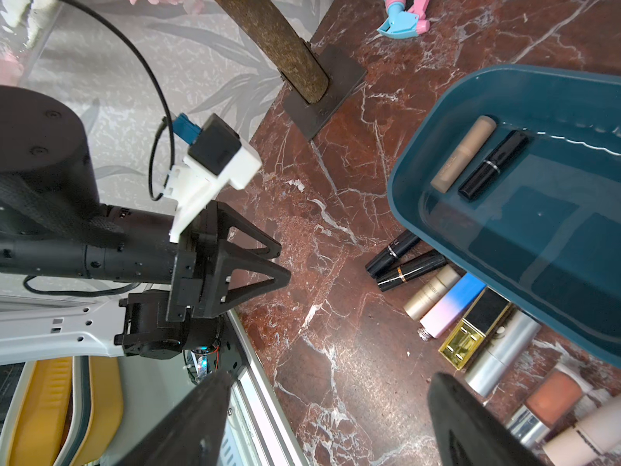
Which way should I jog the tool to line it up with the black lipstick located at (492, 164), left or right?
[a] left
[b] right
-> b
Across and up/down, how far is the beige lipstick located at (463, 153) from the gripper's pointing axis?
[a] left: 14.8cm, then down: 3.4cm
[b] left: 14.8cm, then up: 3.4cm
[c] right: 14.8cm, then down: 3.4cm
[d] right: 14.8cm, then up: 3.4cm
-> d
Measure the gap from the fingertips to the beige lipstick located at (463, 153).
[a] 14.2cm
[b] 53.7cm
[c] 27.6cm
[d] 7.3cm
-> c
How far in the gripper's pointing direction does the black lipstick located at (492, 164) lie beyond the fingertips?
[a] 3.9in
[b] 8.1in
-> b
